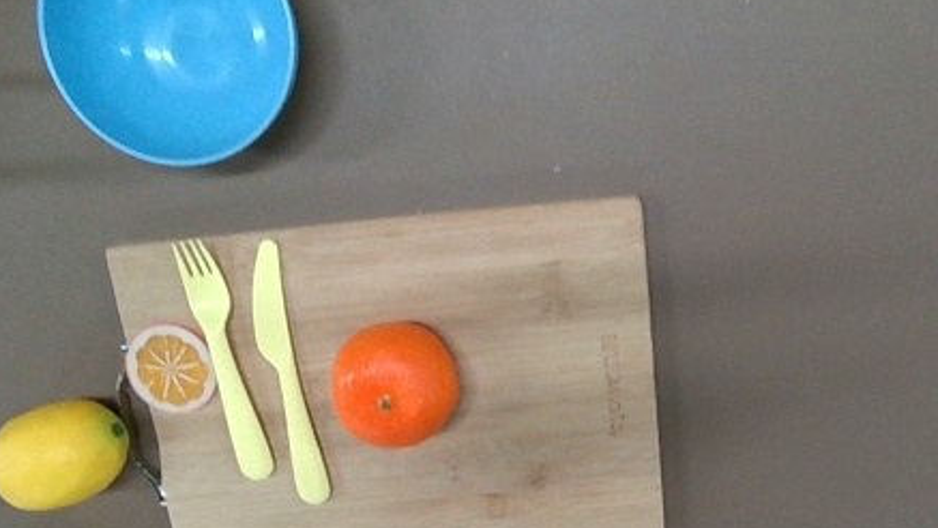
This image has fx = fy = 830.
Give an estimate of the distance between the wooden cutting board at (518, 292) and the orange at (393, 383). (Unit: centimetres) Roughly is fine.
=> 10 centimetres.
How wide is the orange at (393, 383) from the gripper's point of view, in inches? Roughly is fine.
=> 3 inches.
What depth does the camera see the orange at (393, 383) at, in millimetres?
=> 472 millimetres.
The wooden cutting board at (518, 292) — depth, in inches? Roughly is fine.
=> 20 inches.
